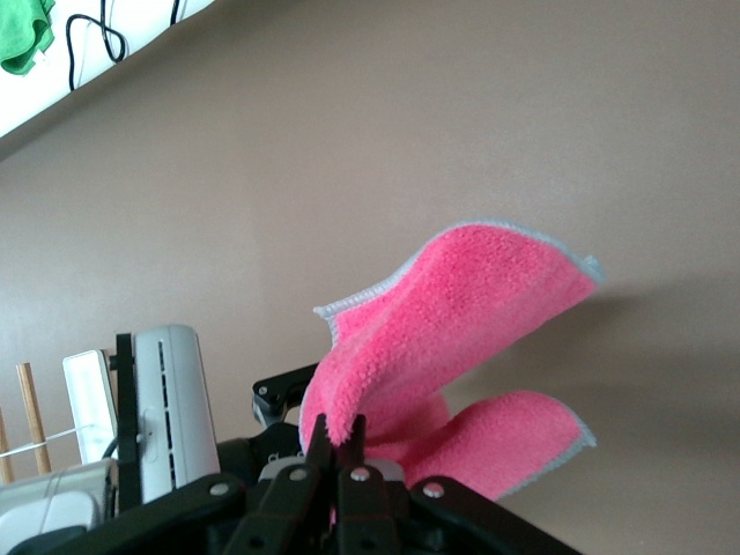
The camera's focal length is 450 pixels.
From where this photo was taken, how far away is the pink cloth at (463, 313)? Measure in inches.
6.8 in.
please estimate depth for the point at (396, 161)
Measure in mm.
461 mm.
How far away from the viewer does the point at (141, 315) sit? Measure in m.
0.676 m.
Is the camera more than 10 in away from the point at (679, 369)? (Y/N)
Y.
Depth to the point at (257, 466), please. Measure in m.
0.265 m.
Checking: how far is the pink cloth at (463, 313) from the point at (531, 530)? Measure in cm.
8.8 cm.
